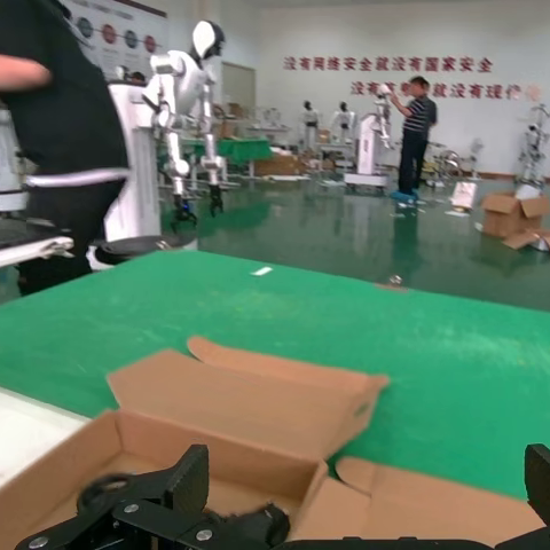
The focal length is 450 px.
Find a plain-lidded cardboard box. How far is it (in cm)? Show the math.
Pixel: (510, 217)
Edge pixels: (485, 215), (543, 215)
Span in pixels = 543 - 485 = 58 px
Actual span ~ 46.3 cm
Distance = focal length * actual span / span in pixels = 450 * 46.3 / 58 = 359.2 cm
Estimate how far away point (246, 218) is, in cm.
428.6
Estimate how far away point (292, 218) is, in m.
4.359
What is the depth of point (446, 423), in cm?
53.9
